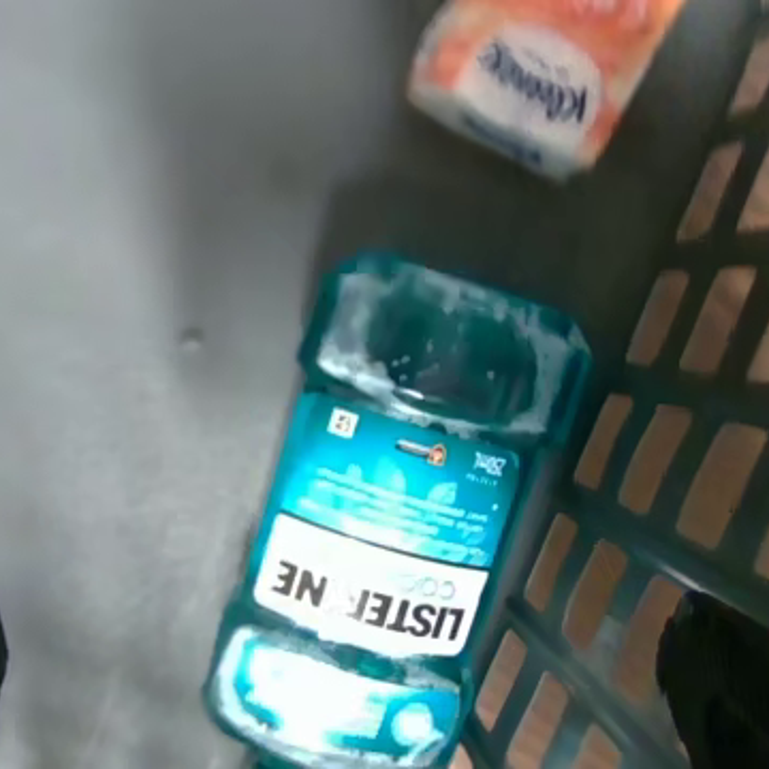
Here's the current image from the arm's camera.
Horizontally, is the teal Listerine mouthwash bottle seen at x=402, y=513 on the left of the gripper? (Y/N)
N.
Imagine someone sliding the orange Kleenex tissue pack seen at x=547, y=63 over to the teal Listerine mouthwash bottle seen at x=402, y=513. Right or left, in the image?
Left.
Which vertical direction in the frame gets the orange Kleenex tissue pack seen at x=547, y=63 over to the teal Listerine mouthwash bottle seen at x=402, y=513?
Down.
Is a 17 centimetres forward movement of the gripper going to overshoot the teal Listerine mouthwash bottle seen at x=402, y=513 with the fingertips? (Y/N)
Y.
